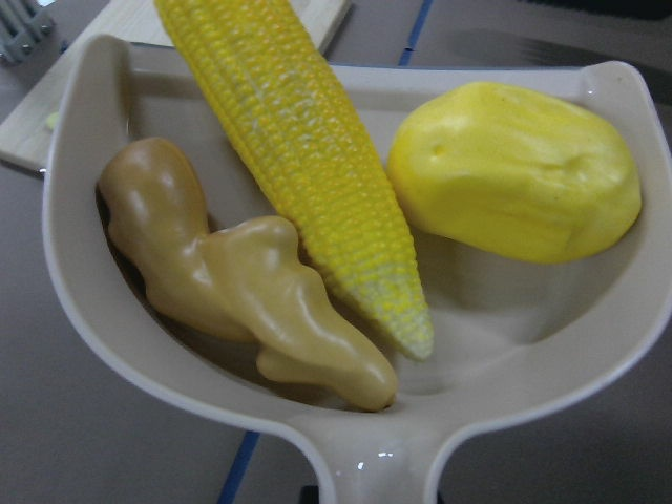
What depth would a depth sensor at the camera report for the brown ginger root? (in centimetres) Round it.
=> 16 centimeters
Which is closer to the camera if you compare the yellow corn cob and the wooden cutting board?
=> The yellow corn cob
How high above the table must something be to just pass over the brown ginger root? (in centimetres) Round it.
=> 22 centimeters
